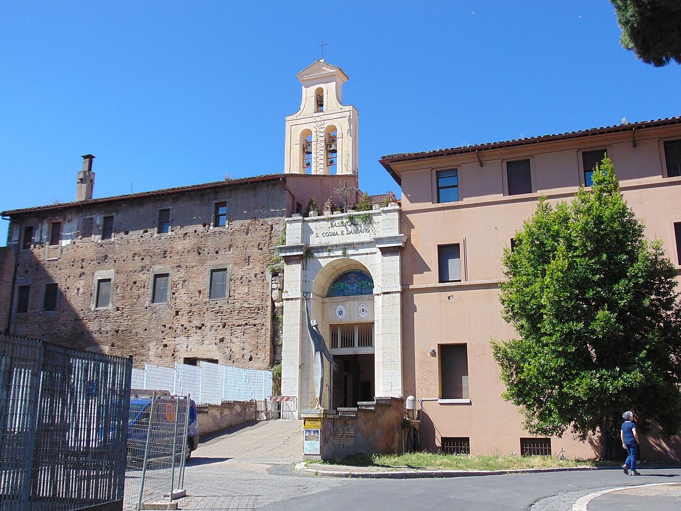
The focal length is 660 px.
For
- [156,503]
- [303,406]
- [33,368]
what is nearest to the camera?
[33,368]

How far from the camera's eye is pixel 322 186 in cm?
3100

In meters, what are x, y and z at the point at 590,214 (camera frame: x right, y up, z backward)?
(6.89, 1.13, -18.14)

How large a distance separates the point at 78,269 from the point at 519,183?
843 inches

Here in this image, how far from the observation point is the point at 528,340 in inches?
723

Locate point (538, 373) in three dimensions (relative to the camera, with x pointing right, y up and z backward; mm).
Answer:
(5327, -3185, -17703)

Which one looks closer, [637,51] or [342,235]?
[637,51]

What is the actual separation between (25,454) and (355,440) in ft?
36.9

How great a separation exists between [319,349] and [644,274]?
29.4 feet

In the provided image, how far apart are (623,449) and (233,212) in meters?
18.6

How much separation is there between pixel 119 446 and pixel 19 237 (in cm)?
2881

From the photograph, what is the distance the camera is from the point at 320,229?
26656 mm

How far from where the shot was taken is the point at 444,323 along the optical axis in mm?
23500

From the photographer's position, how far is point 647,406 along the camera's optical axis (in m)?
17.4

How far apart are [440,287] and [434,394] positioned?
12.5 feet

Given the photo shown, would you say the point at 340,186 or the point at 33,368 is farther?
the point at 340,186

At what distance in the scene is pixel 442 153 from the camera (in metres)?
24.5

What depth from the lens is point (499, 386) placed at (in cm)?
2214

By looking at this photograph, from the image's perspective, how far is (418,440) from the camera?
22.3 m

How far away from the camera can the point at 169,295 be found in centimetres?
2995

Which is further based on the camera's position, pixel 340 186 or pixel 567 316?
pixel 340 186

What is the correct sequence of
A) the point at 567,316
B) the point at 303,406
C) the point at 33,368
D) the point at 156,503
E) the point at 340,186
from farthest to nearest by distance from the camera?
the point at 340,186, the point at 303,406, the point at 567,316, the point at 156,503, the point at 33,368

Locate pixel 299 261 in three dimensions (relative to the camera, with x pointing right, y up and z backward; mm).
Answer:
(-1636, -250, -26516)
